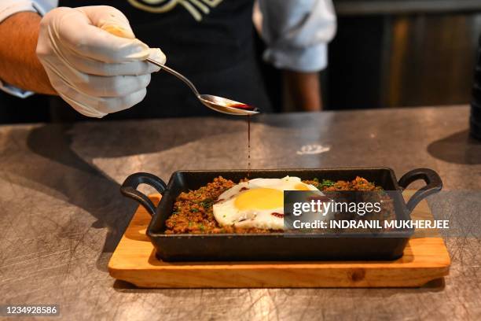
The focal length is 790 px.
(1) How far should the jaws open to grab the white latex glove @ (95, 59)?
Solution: 8.9cm.
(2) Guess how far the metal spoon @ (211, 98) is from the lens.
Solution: 72.0cm.
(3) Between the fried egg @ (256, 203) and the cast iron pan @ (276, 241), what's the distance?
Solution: 4.7cm.
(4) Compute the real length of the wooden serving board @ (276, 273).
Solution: 26.4cm.
